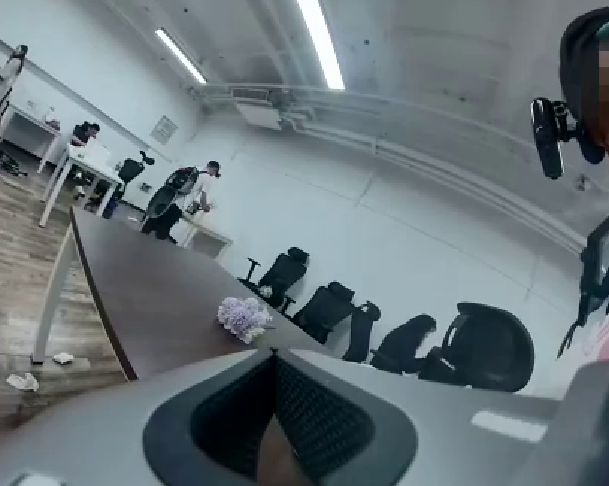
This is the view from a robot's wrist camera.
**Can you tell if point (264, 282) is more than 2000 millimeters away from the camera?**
yep

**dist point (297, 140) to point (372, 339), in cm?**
337.0 centimeters

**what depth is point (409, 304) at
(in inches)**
100.7 inches

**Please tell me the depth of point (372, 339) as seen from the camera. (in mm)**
2551 millimeters

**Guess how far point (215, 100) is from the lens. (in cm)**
423.4 centimeters

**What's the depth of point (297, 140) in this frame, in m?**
3.851 meters

